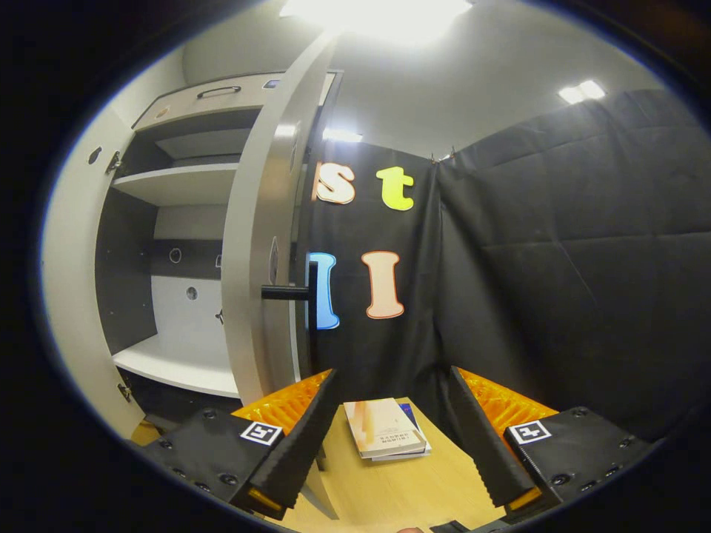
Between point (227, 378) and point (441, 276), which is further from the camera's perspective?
point (441, 276)

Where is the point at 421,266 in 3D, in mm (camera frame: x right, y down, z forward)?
(286, -2, 991)

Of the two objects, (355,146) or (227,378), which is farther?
(355,146)

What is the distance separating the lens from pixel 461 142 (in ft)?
3.407

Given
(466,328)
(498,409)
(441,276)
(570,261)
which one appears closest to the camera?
(498,409)

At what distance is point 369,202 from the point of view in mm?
949

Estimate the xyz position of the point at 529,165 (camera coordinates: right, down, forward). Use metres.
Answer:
(0.571, -0.403, 0.565)

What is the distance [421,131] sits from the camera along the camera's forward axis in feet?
3.648

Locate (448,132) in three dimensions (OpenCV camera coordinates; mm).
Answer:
(498, -888, 1079)

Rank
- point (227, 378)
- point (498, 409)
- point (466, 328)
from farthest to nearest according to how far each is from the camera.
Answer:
point (466, 328) → point (227, 378) → point (498, 409)

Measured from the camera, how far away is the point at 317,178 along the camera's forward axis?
34.8 centimetres

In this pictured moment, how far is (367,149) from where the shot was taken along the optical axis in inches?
39.62

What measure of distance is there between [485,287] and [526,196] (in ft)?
1.300

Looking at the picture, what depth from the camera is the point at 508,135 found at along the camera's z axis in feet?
2.091

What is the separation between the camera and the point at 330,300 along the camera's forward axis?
0.793 metres

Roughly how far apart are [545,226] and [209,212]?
99.0 cm

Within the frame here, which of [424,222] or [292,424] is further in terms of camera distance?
[424,222]

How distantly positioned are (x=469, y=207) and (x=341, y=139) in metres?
0.703

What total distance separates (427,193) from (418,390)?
1054 mm

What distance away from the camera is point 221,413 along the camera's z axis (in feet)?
0.237

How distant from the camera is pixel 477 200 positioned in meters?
0.803

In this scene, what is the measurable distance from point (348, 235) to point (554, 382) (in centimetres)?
92.0

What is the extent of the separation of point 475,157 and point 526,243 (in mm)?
509
